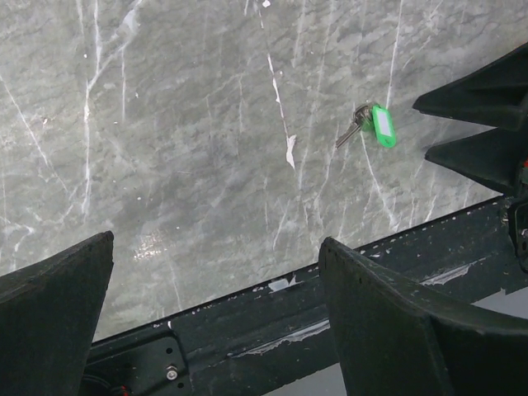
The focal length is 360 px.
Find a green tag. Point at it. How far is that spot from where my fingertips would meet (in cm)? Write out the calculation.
Where the fingertips would meet: pixel (214, 242), depth ≈ 14.9 cm
Green tag: pixel (382, 115), depth ≈ 35.2 cm
Ahead = object depth − fingertip depth = 35.2 − 14.9 = 20.3 cm
Right of the fingertips ≈ 15.8 cm
Down from the fingertips ≈ -10.2 cm
Distance = √(ahead² + right² + down²) = √(20.3² + 15.8² + (-10.2)²) = 27.7 cm
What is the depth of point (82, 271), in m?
0.12
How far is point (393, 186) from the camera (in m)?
0.38
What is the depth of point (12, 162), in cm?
29.1
